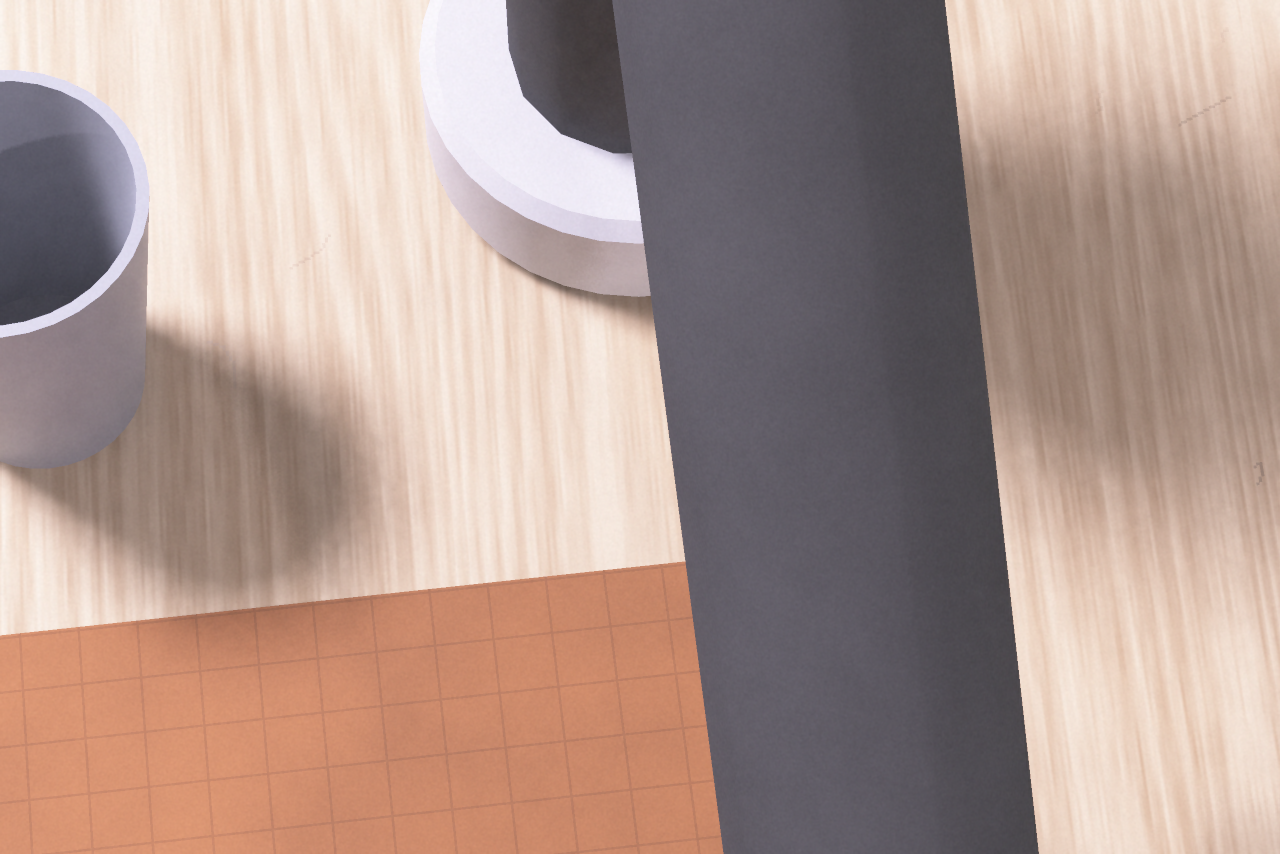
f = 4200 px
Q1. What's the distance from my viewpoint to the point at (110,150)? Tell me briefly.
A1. The depth of the point at (110,150) is 96.9 centimetres.

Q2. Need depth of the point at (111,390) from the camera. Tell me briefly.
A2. The range from the camera to the point at (111,390) is 99.4 centimetres.

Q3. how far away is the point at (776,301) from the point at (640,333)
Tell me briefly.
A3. Taking depth into account, the point at (640,333) and the point at (776,301) are 25.4 centimetres apart.

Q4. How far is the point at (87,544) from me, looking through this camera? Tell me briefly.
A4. The camera sees the point at (87,544) at a depth of 101.0 centimetres.

